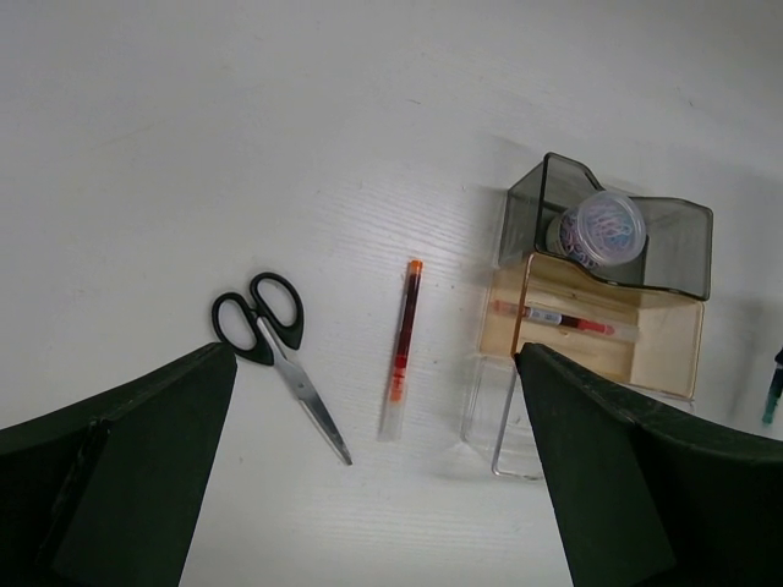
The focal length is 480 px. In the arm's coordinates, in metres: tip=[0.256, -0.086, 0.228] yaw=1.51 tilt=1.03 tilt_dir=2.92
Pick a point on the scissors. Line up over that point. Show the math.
Scissors: pixel (285, 365)
Spot straight below the gripper: (312, 356)
Gap right in the picture ≈ -0.020 m
Gap up in the picture ≈ -0.006 m
Picture right, in the arm's axes = (cos(yaw), sin(yaw)) = (cos(1.51), sin(1.51)) = (0.061, 0.998)
Picture up, in the arm's axes = (-sin(yaw), cos(yaw)) = (-0.998, 0.061)
Move = gap right · picture right + gap up · picture up = -0.020 · (0.061, 0.998) + (-0.006) · (-0.998, 0.061) = (0.005, -0.020) m
Target = tip + move = (0.256, -0.086) + (0.005, -0.020) = (0.261, -0.106) m
Distance to move = √(0.005² + (-0.020)²) = 0.021 m
Lined up before the move (within 0.02 m)? 0.021 ≥ 0.02, so no
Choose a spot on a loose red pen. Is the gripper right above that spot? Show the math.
Loose red pen: pixel (399, 349)
Spot straight below the gripper: (312, 356)
Gap right in the picture ≈ 0.066 m
Gap up in the picture ≈ 0.005 m
Picture right, in the arm's axes = (cos(yaw), sin(yaw)) = (cos(1.51), sin(1.51)) = (0.061, 0.998)
Picture up, in the arm's axes = (-sin(yaw), cos(yaw)) = (-0.998, 0.061)
Move = gap right · picture right + gap up · picture up = 0.066 · (0.061, 0.998) + 0.005 · (-0.998, 0.061) = (-0.001, 0.066) m
Target = tip + move = (0.256, -0.086) + (-0.001, 0.066) = (0.255, -0.020) m
Distance to move = √((-0.001)² + 0.066²) = 0.066 m
Lined up (within 0.02 m)? 0.066 ≥ 0.02, so no
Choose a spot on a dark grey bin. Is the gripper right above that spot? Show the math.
Dark grey bin: pixel (679, 243)
Spot straight below the gripper: (312, 356)
Gap right in the picture ≈ 0.310 m
Gap up in the picture ≈ 0.096 m
Picture right, in the arm's axes = (cos(yaw), sin(yaw)) = (cos(1.51), sin(1.51)) = (0.061, 0.998)
Picture up, in the arm's axes = (-sin(yaw), cos(yaw)) = (-0.998, 0.061)
Move = gap right · picture right + gap up · picture up = 0.310 · (0.061, 0.998) + 0.096 · (-0.998, 0.061) = (-0.077, 0.315) m
Target = tip + move = (0.256, -0.086) + (-0.077, 0.315) = (0.179, 0.229) m
Distance to move = √((-0.077)² + 0.315²) = 0.324 m
Lined up (within 0.02 m)? 0.324 ≥ 0.02, so no
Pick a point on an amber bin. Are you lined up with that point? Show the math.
Amber bin: pixel (667, 355)
Spot straight below the gripper: (312, 356)
Gap right in the picture ≈ 0.290 m
Gap up in the picture ≈ 0.000 m
Picture right, in the arm's axes = (cos(yaw), sin(yaw)) = (cos(1.51), sin(1.51)) = (0.061, 0.998)
Picture up, in the arm's axes = (-sin(yaw), cos(yaw)) = (-0.998, 0.061)
Move = gap right · picture right + gap up · picture up = 0.290 · (0.061, 0.998) + 0.000 · (-0.998, 0.061) = (0.018, 0.289) m
Target = tip + move = (0.256, -0.086) + (0.018, 0.289) = (0.274, 0.203) m
Distance to move = √(0.018² + 0.289²) = 0.290 m
Lined up (within 0.02 m)? 0.290 ≥ 0.02, so no
